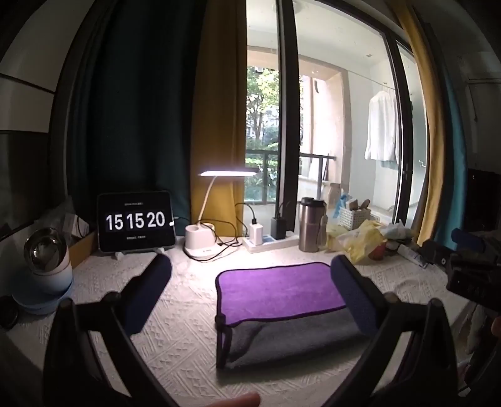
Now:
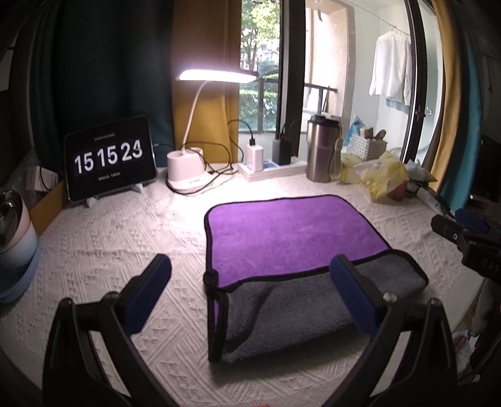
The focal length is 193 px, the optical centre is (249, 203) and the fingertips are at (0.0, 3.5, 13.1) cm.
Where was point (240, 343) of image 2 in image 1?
[239, 357]
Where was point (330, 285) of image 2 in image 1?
[306, 326]
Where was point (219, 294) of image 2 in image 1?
[226, 328]
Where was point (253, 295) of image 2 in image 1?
[249, 329]
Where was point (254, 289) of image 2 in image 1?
[250, 325]
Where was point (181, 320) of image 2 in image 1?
[198, 344]
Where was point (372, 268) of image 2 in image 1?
[342, 313]
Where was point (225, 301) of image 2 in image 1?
[230, 332]
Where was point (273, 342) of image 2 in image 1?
[261, 356]
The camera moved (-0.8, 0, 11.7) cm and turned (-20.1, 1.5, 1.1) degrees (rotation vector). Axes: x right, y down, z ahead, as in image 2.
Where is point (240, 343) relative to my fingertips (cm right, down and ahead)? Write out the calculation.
In image 1: (239, 357)
Lens distortion: too large to triangulate
Depth by eye ≈ 14.3 cm
Right of the camera ≈ -0.8 cm
Down from the camera ≈ 13.0 cm
Offset = (right, down, depth) − fingertips = (-0.8, 13.0, 14.3) − (0.0, 3.5, 13.1) = (-0.8, 9.5, 1.2) cm
Between the fingers? no
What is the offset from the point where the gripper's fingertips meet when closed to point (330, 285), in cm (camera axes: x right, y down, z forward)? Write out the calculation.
In image 1: (306, 326)
Lens distortion: too large to triangulate
Depth by eye ≈ 20.5 cm
Right of the camera ≈ 10.0 cm
Down from the camera ≈ 10.1 cm
Offset = (right, down, depth) − fingertips = (10.0, 10.1, 20.5) − (0.0, 3.5, 13.1) = (10.0, 6.6, 7.4) cm
Between the fingers? no
